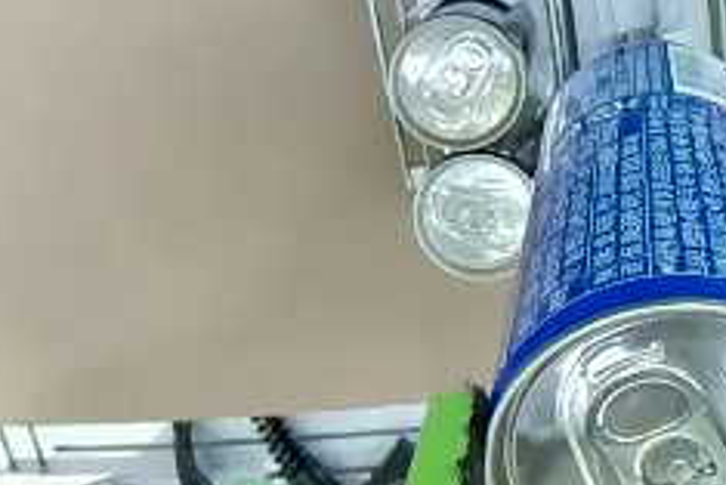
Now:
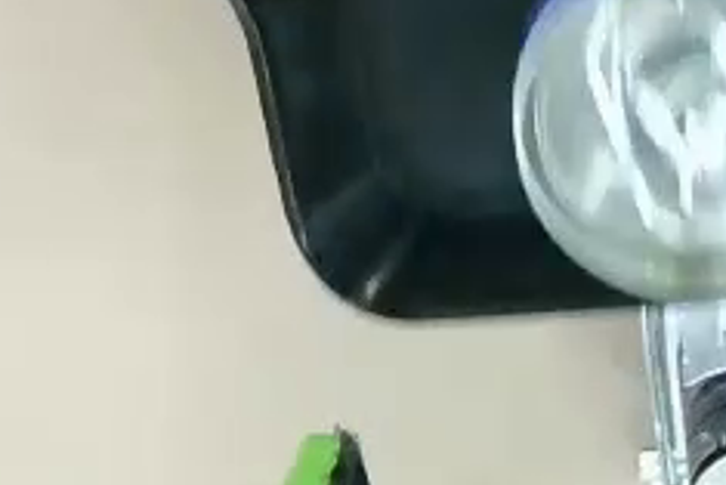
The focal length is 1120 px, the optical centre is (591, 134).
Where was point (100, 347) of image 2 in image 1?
out of view
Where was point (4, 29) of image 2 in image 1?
out of view
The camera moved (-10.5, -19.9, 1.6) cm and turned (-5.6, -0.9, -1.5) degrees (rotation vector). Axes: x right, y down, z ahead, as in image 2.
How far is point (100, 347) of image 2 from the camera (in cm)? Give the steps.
Match in image 1: out of view, so can't triangulate
Depth ≈ 53.9 cm
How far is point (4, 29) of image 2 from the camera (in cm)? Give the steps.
Match in image 1: out of view, so can't triangulate
Depth ≈ 47.7 cm
